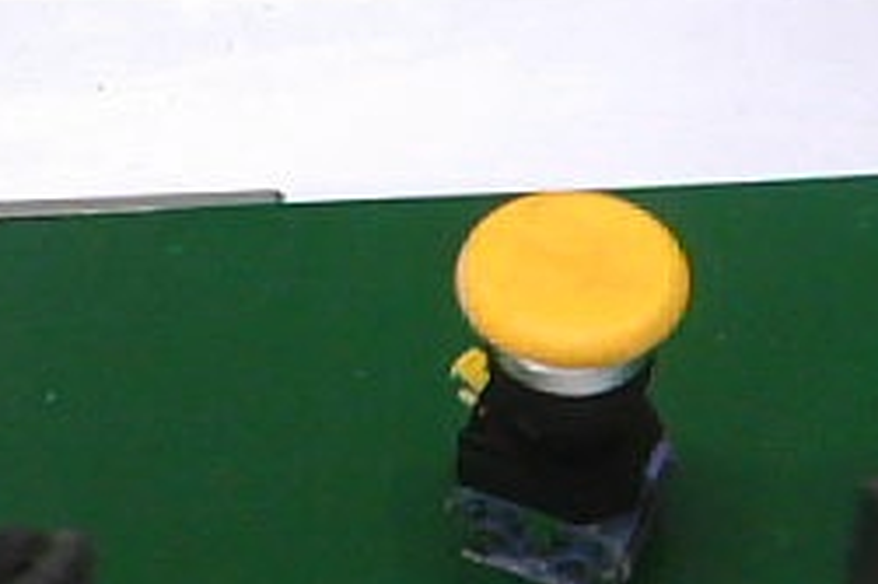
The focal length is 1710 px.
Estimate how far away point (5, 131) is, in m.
0.517
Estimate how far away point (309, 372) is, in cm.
36.2
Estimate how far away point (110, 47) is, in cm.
54.7
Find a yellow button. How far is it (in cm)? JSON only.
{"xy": [568, 278], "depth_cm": 28.1}
